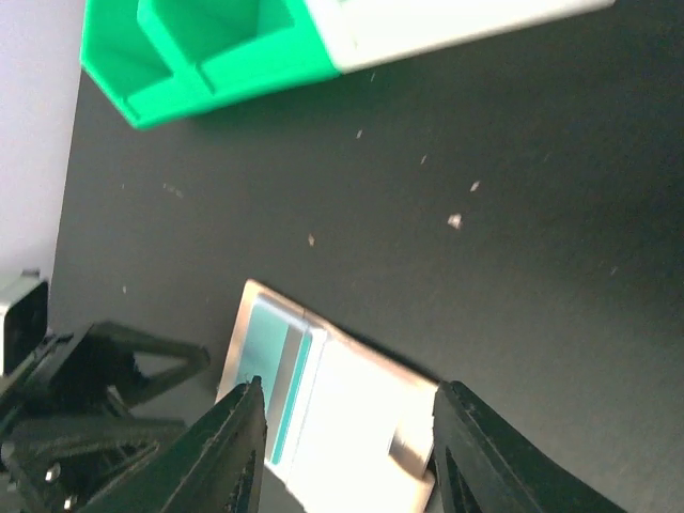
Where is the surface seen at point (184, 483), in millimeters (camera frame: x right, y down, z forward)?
(-21, 30, 55)

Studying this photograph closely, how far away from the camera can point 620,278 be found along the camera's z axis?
0.152 metres

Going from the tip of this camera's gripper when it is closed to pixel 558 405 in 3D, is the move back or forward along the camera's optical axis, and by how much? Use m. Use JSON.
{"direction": "forward", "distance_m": 0.067}

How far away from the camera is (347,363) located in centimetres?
22.5

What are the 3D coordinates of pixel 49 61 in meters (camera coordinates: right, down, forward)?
(-0.414, -0.283, 0.595)

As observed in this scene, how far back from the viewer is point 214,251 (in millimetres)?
328

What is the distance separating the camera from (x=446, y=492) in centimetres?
8.8

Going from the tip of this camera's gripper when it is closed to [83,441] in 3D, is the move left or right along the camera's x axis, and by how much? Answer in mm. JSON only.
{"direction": "left", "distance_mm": 130}

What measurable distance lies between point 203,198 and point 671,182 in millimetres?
303

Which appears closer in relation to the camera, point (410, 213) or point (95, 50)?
point (410, 213)

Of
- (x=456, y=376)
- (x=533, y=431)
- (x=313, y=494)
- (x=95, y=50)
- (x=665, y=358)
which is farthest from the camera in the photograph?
(x=95, y=50)

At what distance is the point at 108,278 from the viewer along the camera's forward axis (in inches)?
18.25

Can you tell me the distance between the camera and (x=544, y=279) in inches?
6.67

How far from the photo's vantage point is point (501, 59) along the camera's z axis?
7.36 inches

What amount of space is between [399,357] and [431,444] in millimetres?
43

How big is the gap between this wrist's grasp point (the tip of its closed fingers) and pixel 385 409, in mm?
121

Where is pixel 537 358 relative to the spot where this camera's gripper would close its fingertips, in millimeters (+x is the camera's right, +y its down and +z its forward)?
(78, 8, 74)

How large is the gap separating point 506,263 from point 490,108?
0.071 meters

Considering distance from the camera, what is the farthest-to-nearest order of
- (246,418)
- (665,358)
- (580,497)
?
1. (665,358)
2. (246,418)
3. (580,497)

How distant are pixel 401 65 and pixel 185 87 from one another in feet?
0.519

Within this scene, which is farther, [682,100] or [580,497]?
[682,100]

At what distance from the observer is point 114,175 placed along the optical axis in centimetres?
47.3

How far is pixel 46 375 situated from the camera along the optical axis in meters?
0.237

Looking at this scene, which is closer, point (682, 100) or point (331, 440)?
point (682, 100)

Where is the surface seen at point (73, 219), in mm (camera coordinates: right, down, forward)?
(-357, -52, 560)

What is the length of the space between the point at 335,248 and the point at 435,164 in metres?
0.076

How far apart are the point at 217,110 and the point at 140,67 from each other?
0.311ft
